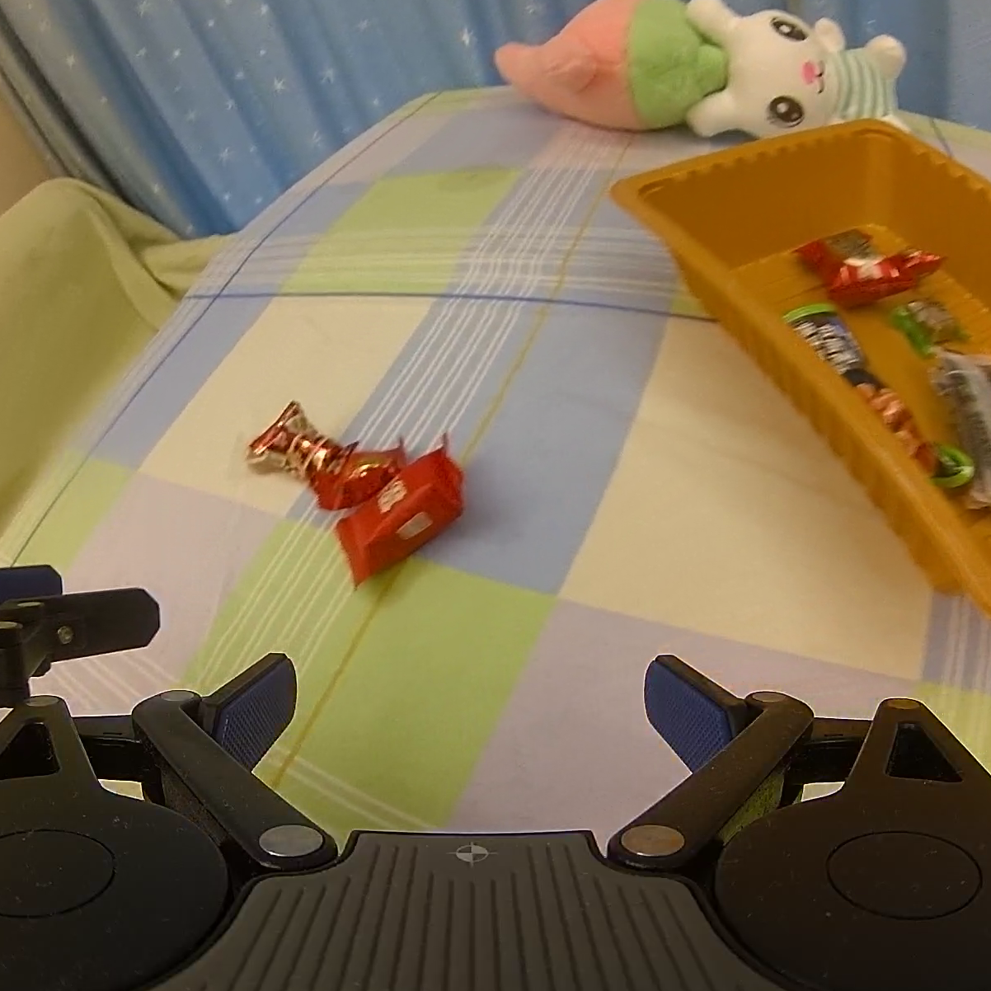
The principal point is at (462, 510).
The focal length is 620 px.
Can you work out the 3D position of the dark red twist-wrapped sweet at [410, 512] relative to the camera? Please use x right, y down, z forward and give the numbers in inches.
(-0.9, -0.1, 9.8)
